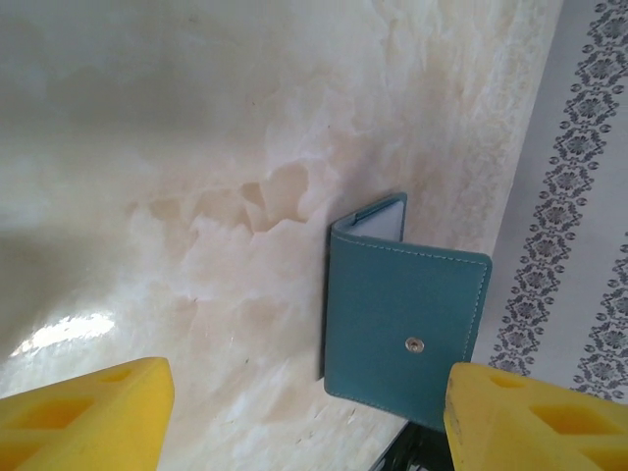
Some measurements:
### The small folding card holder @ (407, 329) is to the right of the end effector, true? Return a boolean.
True

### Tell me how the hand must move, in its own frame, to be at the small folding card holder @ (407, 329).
Right 4.8 centimeters, down 5.1 centimeters, forward 8.2 centimeters

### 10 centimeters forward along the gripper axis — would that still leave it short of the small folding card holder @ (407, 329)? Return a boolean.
False

